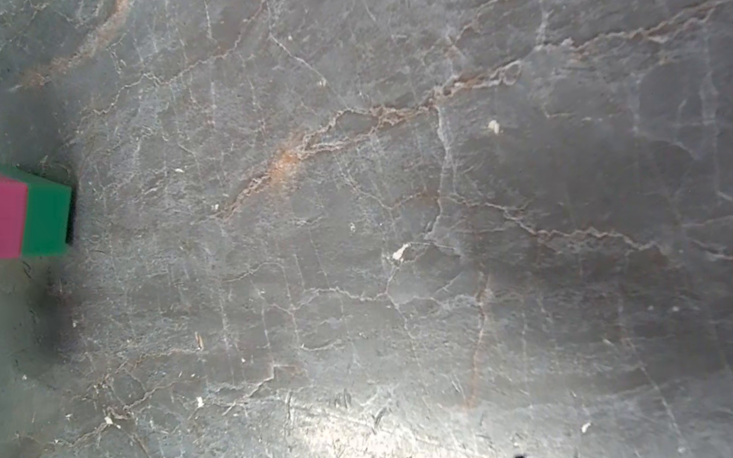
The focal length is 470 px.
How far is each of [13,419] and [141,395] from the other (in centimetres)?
11.7

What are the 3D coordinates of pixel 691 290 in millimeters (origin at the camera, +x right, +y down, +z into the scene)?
(85, 15, 119)

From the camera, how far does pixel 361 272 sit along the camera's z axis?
16.5 cm

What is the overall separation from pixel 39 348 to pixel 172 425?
10.3cm

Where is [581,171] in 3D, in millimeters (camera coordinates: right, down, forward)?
(61, -15, 131)

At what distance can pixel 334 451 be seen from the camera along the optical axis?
0.173 m

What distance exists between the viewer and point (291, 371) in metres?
0.182

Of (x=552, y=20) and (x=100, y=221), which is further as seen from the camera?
(x=100, y=221)

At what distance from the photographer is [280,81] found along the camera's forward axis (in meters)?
0.179

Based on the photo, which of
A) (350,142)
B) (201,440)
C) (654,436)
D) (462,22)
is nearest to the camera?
(654,436)

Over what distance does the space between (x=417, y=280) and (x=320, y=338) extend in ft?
0.147

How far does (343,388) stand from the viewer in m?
0.171

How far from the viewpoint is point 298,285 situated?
0.179m

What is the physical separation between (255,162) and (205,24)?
0.058 meters

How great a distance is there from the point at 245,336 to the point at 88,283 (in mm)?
101

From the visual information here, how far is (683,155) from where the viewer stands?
0.119 m

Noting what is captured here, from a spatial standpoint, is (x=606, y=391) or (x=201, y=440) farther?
(x=201, y=440)

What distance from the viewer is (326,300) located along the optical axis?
0.567ft

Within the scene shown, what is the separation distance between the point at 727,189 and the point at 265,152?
147mm

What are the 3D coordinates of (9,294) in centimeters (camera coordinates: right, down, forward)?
(-20.1, 3.5, 27.4)

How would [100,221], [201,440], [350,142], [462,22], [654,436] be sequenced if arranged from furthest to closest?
1. [100,221]
2. [201,440]
3. [350,142]
4. [462,22]
5. [654,436]

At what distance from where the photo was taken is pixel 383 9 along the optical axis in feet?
0.519

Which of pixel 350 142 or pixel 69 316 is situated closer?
pixel 350 142
